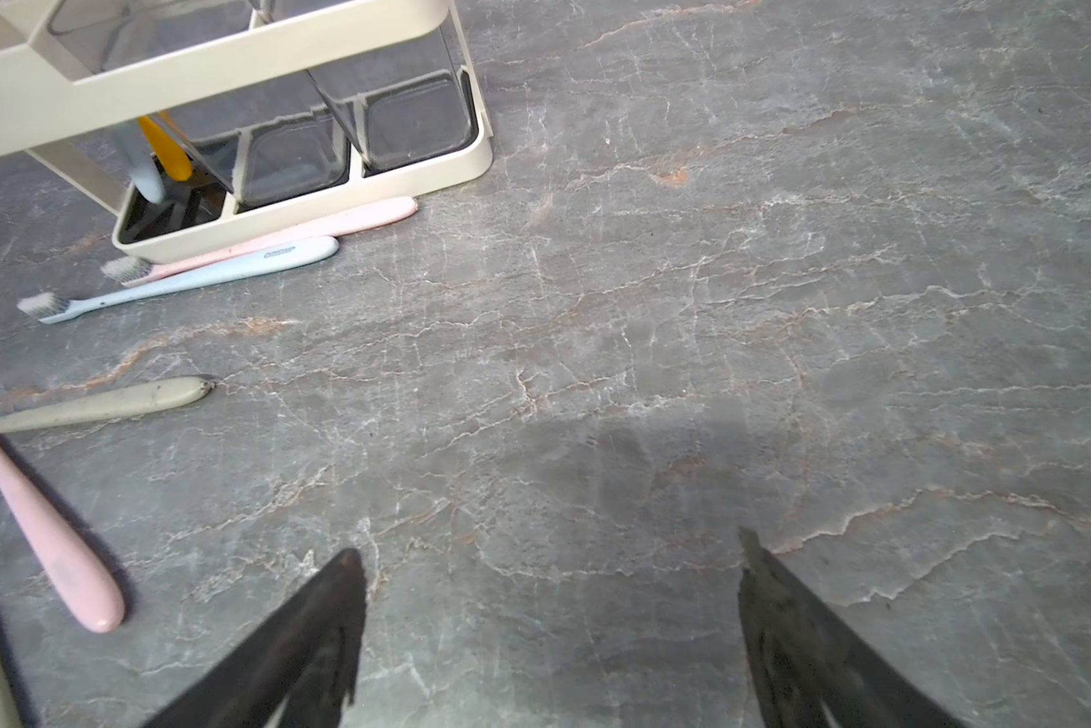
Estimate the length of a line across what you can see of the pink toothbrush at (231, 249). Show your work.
True span ≈ 18.4 cm
Edges: (108, 276), (416, 209)
Span in the image = √((416 − 108)² + (276 − 209)²) = 315 px
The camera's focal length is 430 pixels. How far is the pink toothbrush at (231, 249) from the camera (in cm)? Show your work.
Depth = focal length × true span / span in the image = 430 × 18.4 / 315 = 25.1 cm
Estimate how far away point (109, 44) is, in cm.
19.1
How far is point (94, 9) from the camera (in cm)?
19.4
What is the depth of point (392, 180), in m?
0.251
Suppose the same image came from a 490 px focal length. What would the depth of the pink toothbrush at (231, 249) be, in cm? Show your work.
Depth = focal length × true span / span in the image = 490 × 18.4 / 315 = 28.6 cm
